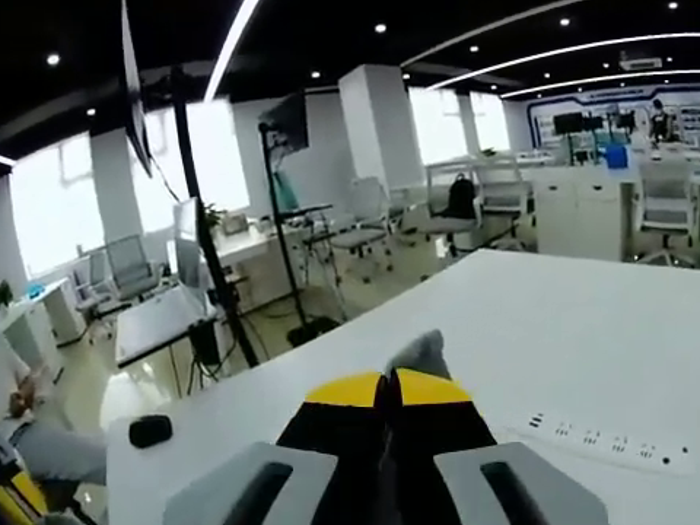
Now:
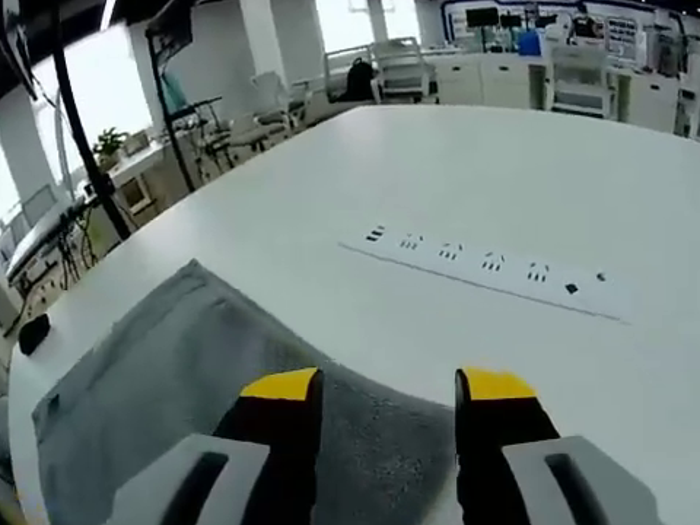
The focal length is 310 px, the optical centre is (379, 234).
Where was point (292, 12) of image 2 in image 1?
[390, 114]
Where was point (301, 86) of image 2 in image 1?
[400, 194]
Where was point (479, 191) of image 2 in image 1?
[608, 378]
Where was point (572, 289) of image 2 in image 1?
[666, 461]
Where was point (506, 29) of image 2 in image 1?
[589, 132]
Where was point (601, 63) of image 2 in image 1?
[685, 174]
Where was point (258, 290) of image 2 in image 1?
hidden
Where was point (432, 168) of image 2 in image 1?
[570, 349]
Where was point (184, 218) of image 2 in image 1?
[334, 363]
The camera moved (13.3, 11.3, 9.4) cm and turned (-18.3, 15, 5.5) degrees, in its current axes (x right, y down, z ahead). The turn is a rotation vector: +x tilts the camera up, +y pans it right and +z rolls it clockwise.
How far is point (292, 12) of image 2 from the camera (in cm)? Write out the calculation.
Match in image 1: (390, 114)
Lens distortion: too large to triangulate
Estimated depth: about 338.1 cm
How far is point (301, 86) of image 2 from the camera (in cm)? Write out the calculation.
Match in image 1: (400, 194)
Lens distortion: too large to triangulate
Estimated depth: about 333.3 cm
